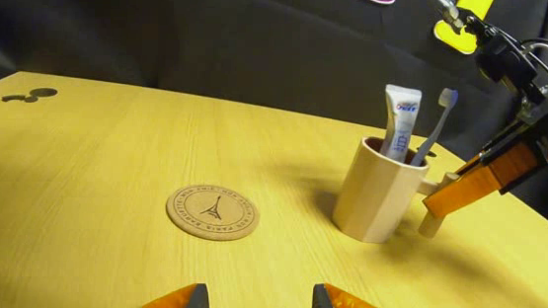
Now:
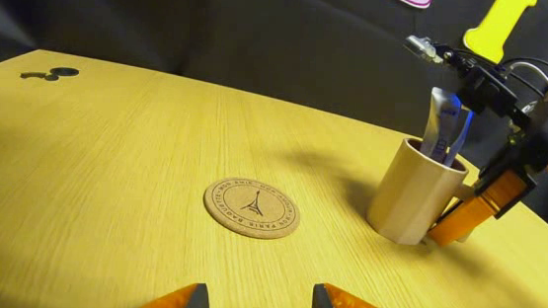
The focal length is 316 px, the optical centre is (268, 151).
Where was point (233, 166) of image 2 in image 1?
[198, 173]
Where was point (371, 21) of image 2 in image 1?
[337, 21]
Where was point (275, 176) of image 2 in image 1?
[239, 180]
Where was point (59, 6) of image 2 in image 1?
[35, 28]
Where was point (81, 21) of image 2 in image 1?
[56, 41]
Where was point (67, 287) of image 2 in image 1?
[40, 288]
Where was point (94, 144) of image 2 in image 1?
[68, 160]
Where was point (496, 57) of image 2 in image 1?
[470, 48]
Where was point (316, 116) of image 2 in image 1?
[290, 119]
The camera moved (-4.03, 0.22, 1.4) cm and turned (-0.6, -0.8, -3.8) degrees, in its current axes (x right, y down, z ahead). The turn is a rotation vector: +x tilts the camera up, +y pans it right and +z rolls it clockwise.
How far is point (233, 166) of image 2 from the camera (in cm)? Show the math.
Match in image 1: (198, 173)
Lens distortion: small
Without the rotation = (198, 173) rotated by (0.6, 0.8, 3.8) degrees = (201, 165)
Parallax in x = 201 - 233 = -32 px
Pixels from centre = 201 - 268 = -67 px
Depth = (focal length · move right - pixels from centre · move ahead) / parallax = (316 · (-4.03) - (-67) · 1.4) / (-32) = (-1273.48 - (-93.8)) / (-32) = -1179.68 / (-32) = 36.9 cm
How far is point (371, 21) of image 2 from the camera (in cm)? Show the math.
Match in image 1: (337, 21)
Lens distortion: too large to triangulate
Estimated depth ≈ 56.8 cm
